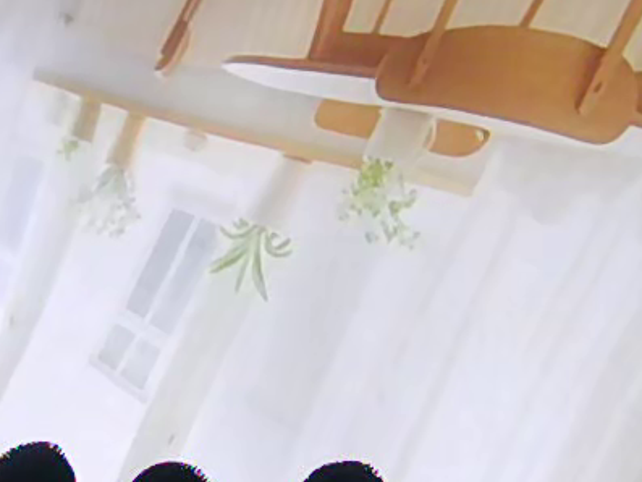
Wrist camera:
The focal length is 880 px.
range the surface at 527,422 to the surface at 319,154 (mm) = 249
front-most of the surface at 464,253, the surface at 330,78 = surface at 464,253
closer: the surface at 122,199 or the surface at 206,458 = surface at 206,458
depth to the surface at 254,55 (mm) = 746
depth of the surface at 319,154 (mm) = 669
straight-line distance the surface at 254,55 to the surface at 330,78 (mm) = 89
depth at the surface at 527,422 (mm) = 526
real distance the surface at 122,199 to the surface at 206,458 (mm) = 273
